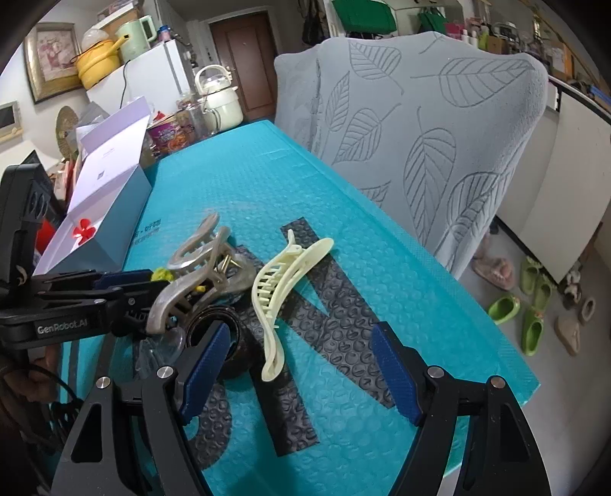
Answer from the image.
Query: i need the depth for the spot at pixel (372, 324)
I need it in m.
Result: 0.132
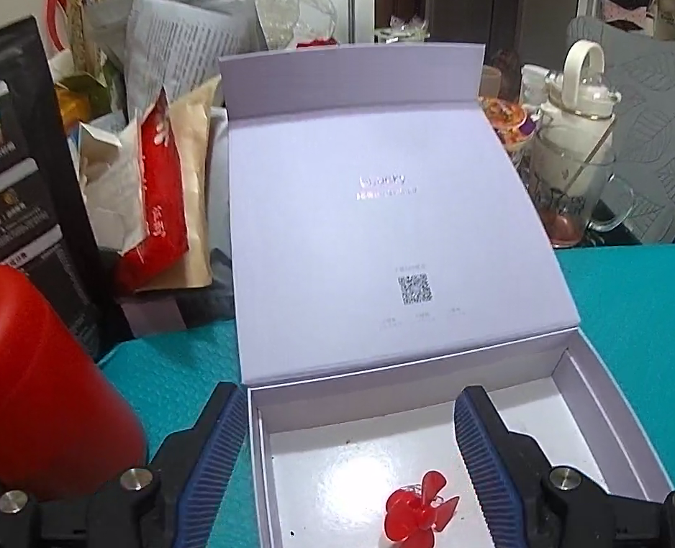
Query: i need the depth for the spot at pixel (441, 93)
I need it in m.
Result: 0.354
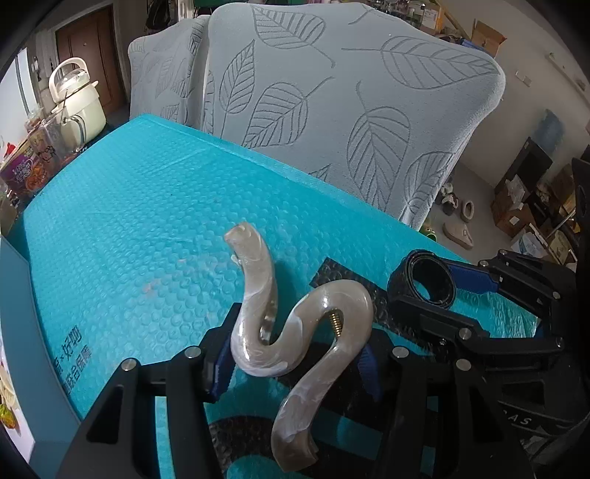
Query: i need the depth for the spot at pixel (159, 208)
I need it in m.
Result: 0.165
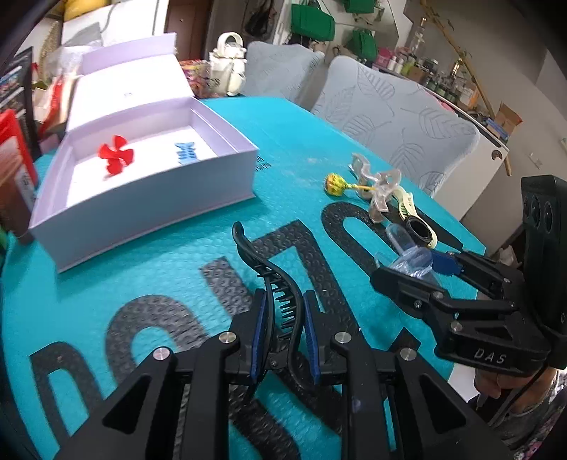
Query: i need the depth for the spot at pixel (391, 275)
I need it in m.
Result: 0.125
